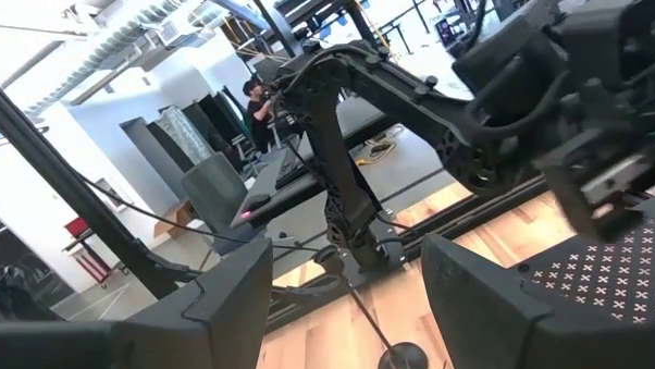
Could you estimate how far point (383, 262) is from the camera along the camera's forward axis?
64.6 cm

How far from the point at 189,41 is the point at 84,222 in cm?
516.2

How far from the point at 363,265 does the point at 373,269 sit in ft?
0.06

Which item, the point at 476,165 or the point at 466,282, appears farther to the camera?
the point at 476,165

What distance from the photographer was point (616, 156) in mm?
188

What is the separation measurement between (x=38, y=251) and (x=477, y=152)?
6150 millimetres

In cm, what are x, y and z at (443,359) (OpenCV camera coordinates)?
(14.6, 22.1, 44.4)

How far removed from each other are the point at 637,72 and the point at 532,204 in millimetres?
431

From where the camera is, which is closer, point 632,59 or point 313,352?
point 632,59

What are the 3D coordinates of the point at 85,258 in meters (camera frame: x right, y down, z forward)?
(-3.538, 1.082, 5.011)

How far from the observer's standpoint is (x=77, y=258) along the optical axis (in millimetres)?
4964

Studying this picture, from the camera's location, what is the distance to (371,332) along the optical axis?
54.7 centimetres

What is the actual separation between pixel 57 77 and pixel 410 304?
5.02 meters

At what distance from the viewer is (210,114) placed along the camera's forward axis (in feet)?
16.70

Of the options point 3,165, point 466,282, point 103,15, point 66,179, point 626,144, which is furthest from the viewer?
point 3,165

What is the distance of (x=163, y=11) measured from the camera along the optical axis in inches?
165.58

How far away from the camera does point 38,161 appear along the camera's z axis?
1.816ft

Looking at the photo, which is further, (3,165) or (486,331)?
(3,165)

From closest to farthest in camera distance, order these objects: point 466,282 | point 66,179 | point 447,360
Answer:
1. point 466,282
2. point 447,360
3. point 66,179

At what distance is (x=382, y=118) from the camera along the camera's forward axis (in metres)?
1.07

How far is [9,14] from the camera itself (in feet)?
10.30

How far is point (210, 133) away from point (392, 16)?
2913 millimetres

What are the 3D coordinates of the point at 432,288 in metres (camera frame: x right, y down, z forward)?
(0.029, 0.029, 0.098)
